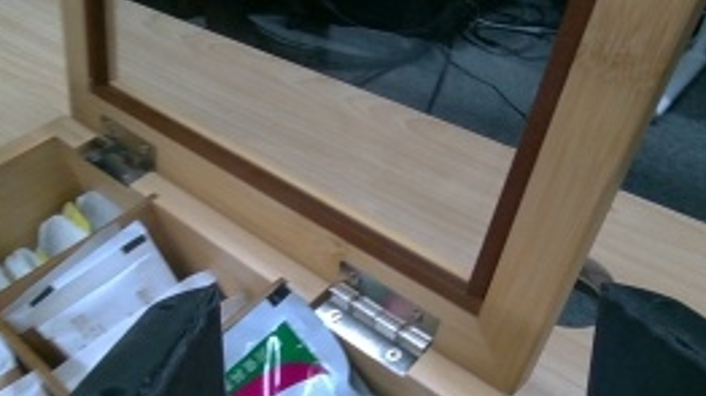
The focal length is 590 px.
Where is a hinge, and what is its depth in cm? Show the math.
Position in the image: (373, 316)
Edges: (330, 289), (425, 351)
Apparent size = sqrt((425 - 330)**2 + (351 - 289)**2) = 113 px
Real size ~ 3.7 cm
Distance from the camera = focal length * real size / apparent size = 590 * 3.7 / 113 = 19.3 cm
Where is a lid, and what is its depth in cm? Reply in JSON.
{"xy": [464, 216], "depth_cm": 31.9}
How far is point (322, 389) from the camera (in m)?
0.180
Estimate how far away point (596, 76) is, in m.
0.123
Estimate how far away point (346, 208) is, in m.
0.191
